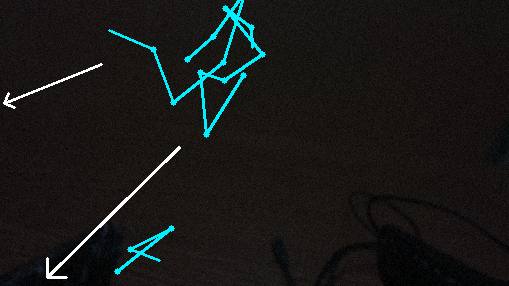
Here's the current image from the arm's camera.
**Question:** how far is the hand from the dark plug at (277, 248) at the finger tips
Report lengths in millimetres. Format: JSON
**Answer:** {"answer_mm": 241}

